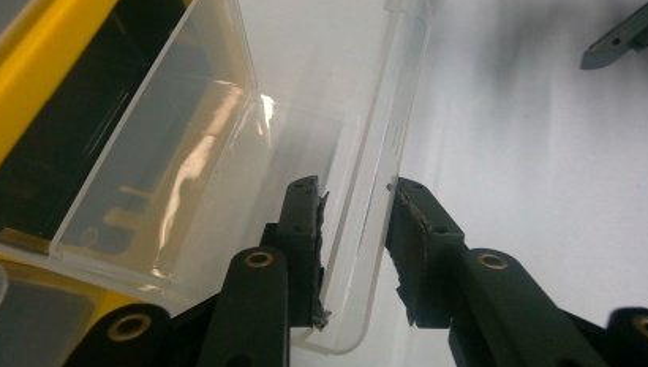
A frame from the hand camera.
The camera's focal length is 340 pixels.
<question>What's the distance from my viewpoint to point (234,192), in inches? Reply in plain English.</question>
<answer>From the viewpoint of this photo, point (234,192) is 8.0 in away.</answer>
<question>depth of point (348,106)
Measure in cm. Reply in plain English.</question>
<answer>In this image, the depth of point (348,106) is roughly 23.0 cm.</answer>
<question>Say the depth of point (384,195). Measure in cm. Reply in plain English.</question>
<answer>Point (384,195) is at a depth of 9.7 cm.</answer>
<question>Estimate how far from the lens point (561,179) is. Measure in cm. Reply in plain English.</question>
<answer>Looking through the camera, point (561,179) is about 21.5 cm away.</answer>
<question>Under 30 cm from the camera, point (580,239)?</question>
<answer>Yes.</answer>
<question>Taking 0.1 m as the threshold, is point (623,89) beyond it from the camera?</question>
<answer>Yes.</answer>
